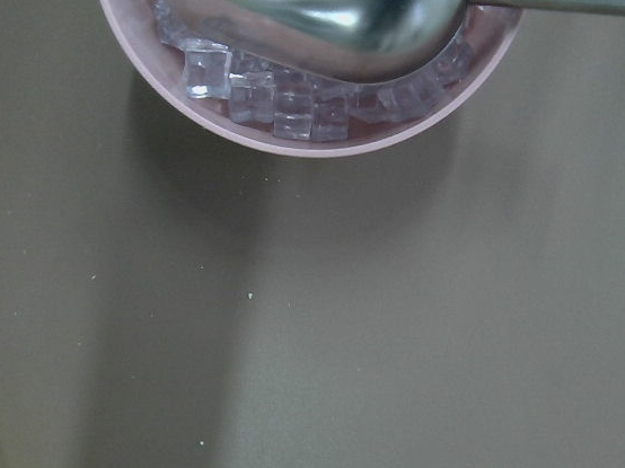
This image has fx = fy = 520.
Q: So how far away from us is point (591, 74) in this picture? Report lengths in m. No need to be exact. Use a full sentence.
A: Relative to the camera, point (591, 74) sits at a depth of 0.33 meters.
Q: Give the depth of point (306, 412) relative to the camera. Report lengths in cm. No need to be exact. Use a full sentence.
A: The z-distance from the camera to point (306, 412) is 33 centimeters.
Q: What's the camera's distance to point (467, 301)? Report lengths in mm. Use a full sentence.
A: In this image, the depth of point (467, 301) is roughly 331 millimeters.
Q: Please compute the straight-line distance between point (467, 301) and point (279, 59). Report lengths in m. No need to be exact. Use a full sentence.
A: In the real scene, point (467, 301) and point (279, 59) are separated by 0.19 meters, point to point.
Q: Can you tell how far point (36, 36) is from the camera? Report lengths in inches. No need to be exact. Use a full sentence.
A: The depth of point (36, 36) is 13 inches.
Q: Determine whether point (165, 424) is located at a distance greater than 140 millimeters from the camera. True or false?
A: true
